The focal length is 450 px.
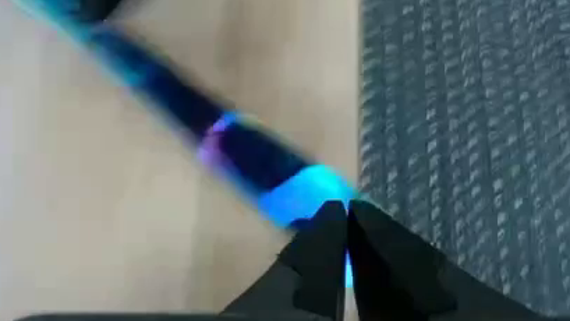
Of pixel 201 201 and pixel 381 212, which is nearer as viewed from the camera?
pixel 381 212

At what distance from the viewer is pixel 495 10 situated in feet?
0.552

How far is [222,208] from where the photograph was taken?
5.05 inches

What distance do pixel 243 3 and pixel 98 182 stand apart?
72mm

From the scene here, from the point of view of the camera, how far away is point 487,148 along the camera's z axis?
0.495 ft

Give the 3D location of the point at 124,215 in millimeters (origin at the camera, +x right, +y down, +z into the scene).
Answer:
(-42, 14, 122)

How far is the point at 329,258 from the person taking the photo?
74 mm

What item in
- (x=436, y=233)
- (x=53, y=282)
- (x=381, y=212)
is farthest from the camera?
(x=436, y=233)

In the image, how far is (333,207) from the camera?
10.1cm

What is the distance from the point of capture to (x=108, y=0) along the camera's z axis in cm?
10.6

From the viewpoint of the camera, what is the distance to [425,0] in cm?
16.3

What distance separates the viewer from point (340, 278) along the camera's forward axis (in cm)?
6.9

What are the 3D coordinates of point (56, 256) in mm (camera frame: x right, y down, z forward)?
(-58, 24, 118)

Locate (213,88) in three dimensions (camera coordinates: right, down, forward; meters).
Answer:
(-0.021, -0.022, 0.136)

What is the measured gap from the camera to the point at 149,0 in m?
0.141

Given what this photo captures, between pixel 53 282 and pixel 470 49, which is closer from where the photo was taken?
pixel 53 282

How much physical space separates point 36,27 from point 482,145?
14.4 cm

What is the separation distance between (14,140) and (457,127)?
134 mm

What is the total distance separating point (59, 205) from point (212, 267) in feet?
0.141

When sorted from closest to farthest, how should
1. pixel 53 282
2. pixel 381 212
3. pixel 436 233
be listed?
1. pixel 381 212
2. pixel 53 282
3. pixel 436 233

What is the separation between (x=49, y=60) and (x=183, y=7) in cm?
4.2

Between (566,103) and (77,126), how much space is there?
167 mm

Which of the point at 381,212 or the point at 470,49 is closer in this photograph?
the point at 381,212
